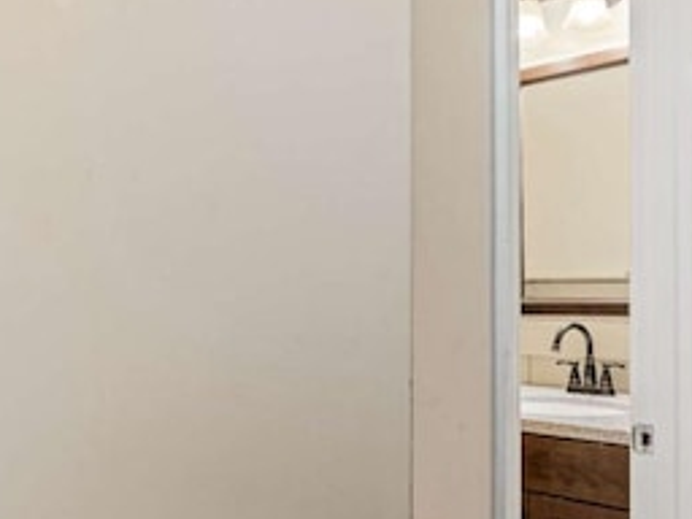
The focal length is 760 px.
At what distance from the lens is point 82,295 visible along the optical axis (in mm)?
1384

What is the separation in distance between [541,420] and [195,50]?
112cm

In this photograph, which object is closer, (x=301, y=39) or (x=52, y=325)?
(x=301, y=39)

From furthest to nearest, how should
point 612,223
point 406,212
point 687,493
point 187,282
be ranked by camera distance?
point 612,223
point 687,493
point 187,282
point 406,212

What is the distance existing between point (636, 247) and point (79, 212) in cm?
106

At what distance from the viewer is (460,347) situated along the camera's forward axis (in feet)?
2.85

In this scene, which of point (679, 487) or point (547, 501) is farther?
point (547, 501)

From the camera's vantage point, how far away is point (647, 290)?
1.48 m

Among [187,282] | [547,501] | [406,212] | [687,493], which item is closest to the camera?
[406,212]

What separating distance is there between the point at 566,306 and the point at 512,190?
60.6 inches

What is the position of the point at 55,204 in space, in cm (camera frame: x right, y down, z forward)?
(-53, -10, 147)

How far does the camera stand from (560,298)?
7.78ft

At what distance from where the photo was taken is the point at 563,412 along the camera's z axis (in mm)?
1877

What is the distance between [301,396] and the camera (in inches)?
37.2

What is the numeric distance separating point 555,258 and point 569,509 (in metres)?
0.92

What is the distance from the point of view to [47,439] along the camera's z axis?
1474 mm

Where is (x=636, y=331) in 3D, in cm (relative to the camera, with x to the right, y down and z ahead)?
(59, 15, 150)

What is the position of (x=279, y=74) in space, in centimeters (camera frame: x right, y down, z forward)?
(-8, -23, 100)

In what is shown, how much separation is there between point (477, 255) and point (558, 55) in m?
1.74

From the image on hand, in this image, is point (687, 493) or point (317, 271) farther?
point (687, 493)

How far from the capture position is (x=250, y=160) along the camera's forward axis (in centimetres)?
104

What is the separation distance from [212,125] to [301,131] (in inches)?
7.9

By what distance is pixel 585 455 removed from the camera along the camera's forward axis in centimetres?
166
